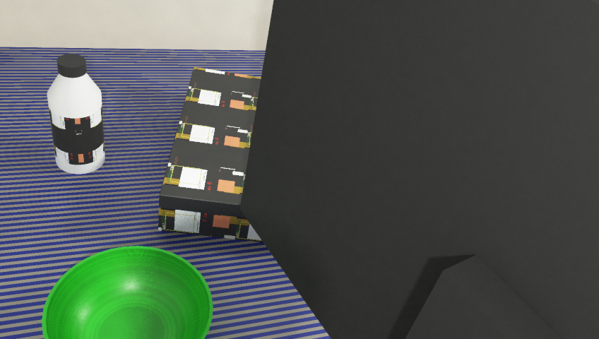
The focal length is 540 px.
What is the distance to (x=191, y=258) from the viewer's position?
0.600 m

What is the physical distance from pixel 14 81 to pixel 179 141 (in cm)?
31.0

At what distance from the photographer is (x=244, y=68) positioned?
0.935 meters

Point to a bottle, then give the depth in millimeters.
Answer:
[76,117], 614 millimeters

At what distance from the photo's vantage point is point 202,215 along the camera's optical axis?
23.85 inches

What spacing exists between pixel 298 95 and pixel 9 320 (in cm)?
35.2

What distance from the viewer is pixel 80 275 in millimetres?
515

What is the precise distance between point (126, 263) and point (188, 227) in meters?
0.094

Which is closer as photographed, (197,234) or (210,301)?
(210,301)

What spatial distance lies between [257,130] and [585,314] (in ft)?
0.952

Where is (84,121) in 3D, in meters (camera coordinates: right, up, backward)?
(-0.248, 0.055, -0.622)

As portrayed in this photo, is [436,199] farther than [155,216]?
No

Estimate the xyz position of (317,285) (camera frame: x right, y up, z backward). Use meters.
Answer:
(0.014, -0.094, -0.434)

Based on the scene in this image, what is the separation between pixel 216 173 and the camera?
2.061ft

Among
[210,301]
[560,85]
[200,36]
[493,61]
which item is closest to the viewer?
[560,85]

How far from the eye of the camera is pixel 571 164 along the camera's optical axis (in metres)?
0.229

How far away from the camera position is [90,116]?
623 millimetres

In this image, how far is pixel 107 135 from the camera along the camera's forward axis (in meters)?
0.732
